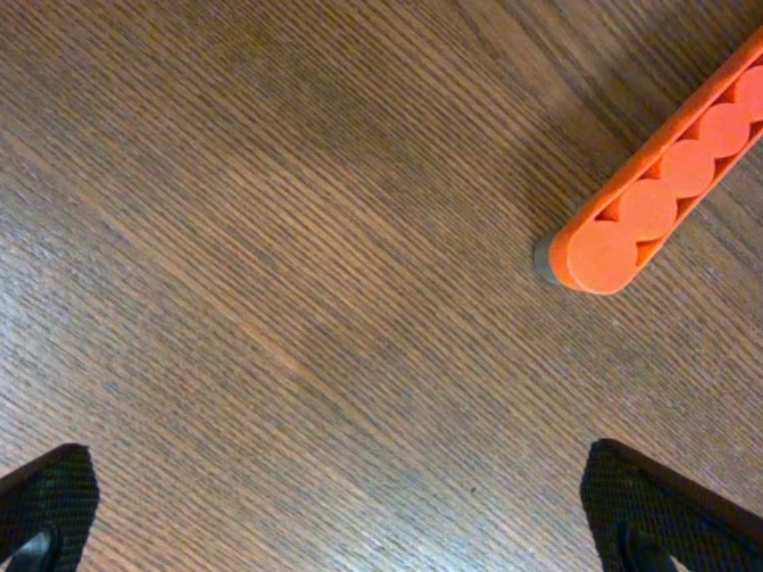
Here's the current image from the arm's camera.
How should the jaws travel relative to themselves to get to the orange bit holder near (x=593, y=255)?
Right: 62mm / up: 24mm / forward: 46mm.
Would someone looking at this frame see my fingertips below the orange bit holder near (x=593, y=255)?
Yes.
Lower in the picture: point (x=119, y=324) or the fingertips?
The fingertips.
